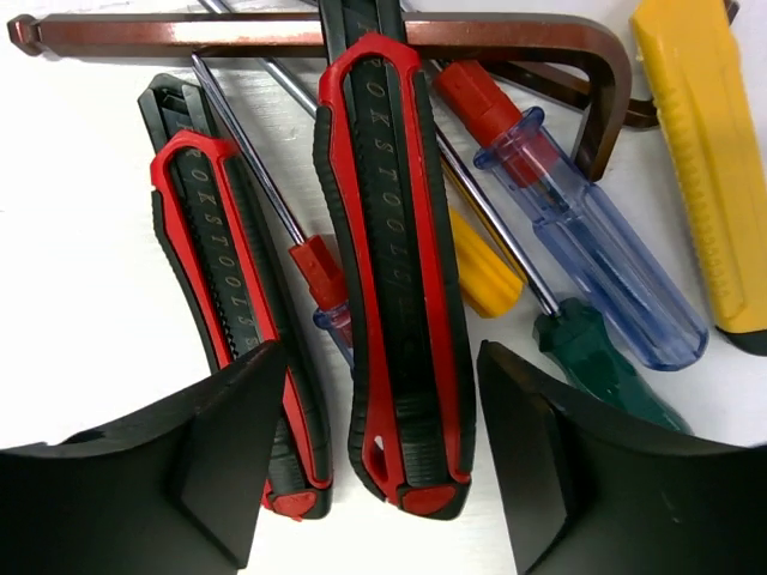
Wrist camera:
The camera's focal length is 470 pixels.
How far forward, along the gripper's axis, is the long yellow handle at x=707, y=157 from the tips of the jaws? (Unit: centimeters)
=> 3.4
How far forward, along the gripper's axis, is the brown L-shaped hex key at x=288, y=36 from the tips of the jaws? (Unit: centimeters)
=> 5.0
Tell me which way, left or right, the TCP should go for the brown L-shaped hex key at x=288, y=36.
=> left
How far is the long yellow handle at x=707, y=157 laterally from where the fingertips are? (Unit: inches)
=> right 3.7
